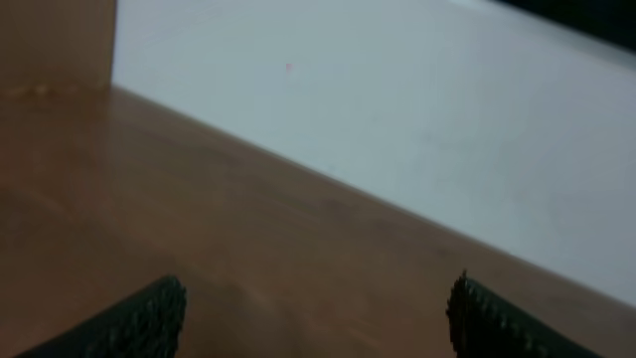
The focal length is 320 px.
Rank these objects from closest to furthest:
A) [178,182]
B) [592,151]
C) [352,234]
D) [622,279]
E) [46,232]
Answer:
[46,232], [178,182], [352,234], [592,151], [622,279]

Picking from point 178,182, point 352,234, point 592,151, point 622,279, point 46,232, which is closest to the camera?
point 46,232

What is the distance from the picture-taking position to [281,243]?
0.41 metres

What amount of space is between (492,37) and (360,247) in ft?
1.25

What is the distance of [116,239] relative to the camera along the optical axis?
325 millimetres

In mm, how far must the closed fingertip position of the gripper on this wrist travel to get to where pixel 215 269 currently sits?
271

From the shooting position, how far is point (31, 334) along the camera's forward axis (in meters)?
0.23

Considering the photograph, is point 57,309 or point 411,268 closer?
point 57,309

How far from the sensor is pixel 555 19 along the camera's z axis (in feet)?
1.55

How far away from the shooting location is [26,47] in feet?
1.62

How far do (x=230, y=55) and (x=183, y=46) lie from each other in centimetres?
9.5

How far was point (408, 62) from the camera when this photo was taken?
53.5 centimetres

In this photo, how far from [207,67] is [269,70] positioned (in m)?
0.12

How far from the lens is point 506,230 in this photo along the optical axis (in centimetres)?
60.5

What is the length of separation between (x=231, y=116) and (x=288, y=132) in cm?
12.0

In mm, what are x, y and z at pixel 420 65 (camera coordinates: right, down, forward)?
(166, -189, 533)

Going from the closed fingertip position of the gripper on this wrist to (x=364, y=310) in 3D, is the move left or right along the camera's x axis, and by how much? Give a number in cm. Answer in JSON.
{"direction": "right", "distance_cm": 5.0}

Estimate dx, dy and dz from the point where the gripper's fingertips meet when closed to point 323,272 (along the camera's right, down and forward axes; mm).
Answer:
(5, 79, 294)

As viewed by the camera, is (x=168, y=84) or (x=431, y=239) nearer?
(x=431, y=239)

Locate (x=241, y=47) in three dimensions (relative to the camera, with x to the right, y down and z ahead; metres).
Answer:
(-0.142, -0.239, 0.582)

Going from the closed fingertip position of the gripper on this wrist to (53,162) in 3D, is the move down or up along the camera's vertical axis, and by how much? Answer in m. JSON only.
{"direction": "up", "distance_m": 0.054}

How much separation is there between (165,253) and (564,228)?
0.66 m

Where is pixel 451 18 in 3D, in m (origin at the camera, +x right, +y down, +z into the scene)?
(0.205, -0.251, 0.500)

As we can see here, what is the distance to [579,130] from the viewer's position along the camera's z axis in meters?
0.52

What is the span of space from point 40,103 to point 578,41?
2.728ft

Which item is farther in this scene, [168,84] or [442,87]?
[168,84]

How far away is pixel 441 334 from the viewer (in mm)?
369
